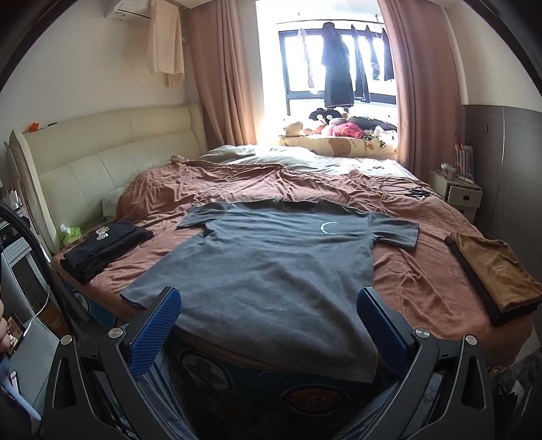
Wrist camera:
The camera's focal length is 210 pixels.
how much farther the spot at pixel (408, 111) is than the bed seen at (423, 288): 106 centimeters
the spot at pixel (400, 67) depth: 120 centimeters
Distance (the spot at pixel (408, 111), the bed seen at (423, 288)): 180 centimeters
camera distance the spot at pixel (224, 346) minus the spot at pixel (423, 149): -124 centimeters
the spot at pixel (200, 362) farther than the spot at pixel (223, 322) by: 6 centimeters
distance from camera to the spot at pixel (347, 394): 29 centimeters
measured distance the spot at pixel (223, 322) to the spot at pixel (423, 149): 212 centimeters
